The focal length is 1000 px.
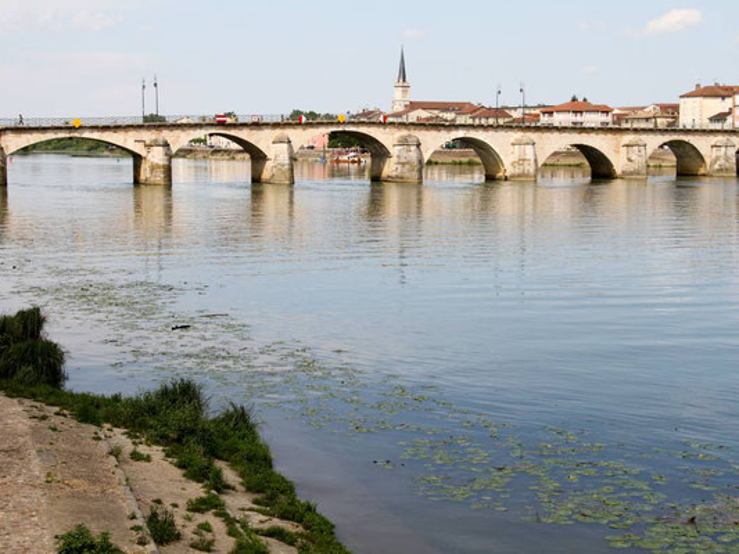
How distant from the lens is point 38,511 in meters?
8.88

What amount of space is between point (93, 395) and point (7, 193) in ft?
177

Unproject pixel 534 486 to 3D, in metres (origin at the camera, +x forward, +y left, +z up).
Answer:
(11.55, -1.90, -2.41)

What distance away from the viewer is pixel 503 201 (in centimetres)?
6049

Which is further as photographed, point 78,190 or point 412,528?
point 78,190

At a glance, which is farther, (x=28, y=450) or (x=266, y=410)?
(x=266, y=410)

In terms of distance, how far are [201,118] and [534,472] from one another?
66961mm

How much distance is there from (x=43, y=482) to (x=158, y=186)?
6519 centimetres

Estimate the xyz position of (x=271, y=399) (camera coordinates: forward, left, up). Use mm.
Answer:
(15210, 1492, -1859)

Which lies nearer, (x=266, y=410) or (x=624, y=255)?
(x=266, y=410)

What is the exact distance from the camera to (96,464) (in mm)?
10763

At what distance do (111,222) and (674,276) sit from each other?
83.3ft

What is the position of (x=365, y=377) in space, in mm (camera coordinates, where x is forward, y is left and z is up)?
(16531, 69, -1655)

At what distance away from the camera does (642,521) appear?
1059 centimetres

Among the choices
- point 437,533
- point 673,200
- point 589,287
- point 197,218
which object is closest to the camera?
point 437,533

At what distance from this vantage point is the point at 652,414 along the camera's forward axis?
47.0 feet

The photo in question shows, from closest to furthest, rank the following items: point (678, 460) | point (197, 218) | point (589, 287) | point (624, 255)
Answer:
point (678, 460) < point (589, 287) < point (624, 255) < point (197, 218)

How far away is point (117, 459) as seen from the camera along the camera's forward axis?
11.2 metres

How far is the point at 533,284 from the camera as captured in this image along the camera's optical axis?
87.2 feet

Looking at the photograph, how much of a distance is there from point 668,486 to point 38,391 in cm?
844

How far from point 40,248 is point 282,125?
1768 inches

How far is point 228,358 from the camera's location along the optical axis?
1777 centimetres

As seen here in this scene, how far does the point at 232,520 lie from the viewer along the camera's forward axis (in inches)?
393
